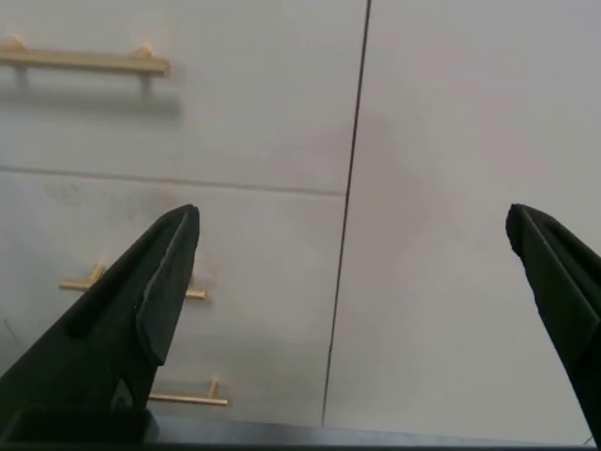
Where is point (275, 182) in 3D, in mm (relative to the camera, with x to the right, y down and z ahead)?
(-22, -38, 370)

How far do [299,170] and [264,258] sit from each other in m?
0.115

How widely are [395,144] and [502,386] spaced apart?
447mm

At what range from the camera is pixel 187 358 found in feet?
1.890

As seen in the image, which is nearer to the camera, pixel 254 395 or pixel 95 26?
pixel 95 26

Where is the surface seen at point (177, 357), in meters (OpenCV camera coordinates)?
(-0.167, 0.181, 0.574)

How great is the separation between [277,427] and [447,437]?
299mm

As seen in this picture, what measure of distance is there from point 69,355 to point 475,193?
358mm

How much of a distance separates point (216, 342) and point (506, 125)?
0.423m

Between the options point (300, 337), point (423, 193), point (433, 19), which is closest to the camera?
point (433, 19)

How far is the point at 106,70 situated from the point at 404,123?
229 mm

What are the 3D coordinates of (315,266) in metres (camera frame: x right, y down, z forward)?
(0.017, 0.043, 0.435)

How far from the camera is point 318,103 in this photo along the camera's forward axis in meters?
0.319

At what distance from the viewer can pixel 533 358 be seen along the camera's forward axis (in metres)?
0.537

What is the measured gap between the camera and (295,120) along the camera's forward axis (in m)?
0.329

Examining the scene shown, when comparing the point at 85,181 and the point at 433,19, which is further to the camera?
the point at 85,181

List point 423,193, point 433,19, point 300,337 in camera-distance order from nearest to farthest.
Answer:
point 433,19 → point 423,193 → point 300,337

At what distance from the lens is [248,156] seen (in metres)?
0.354

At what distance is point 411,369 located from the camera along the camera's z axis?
56.3cm

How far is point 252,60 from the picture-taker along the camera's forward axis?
0.300 metres

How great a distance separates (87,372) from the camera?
0.071 meters

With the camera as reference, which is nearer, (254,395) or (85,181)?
(85,181)

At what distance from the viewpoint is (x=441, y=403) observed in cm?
62.3
